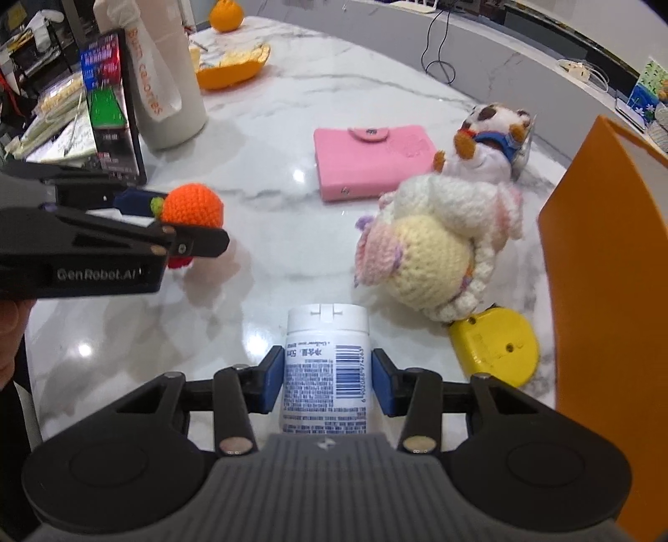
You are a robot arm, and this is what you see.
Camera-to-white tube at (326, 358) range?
Close to 12.6 centimetres.
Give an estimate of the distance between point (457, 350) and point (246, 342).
About 12.9 centimetres.
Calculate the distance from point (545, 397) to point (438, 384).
My estimate is 14.2 centimetres.
